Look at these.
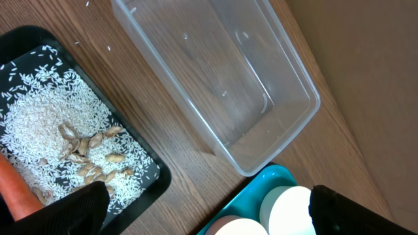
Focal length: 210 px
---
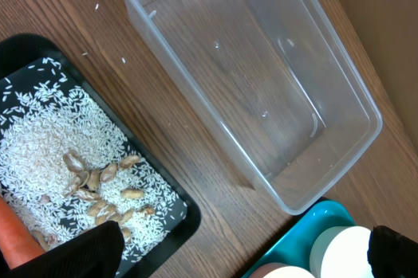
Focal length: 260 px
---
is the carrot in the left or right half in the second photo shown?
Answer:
left
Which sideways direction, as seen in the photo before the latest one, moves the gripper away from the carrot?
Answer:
right
